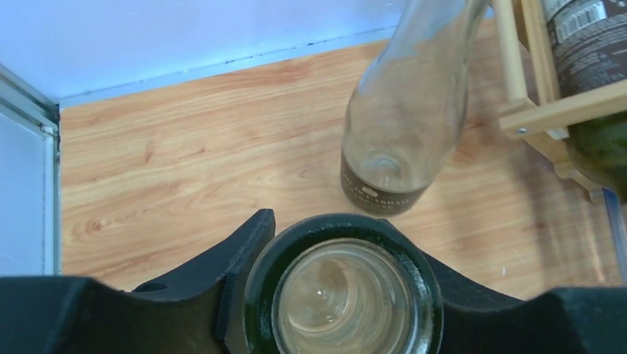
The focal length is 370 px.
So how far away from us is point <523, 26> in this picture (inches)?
10.2 inches
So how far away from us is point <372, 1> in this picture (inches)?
16.7 inches
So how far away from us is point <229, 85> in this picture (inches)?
17.1 inches
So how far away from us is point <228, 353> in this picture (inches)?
3.1 inches
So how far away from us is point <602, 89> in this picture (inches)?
7.6 inches
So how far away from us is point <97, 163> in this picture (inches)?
16.1 inches
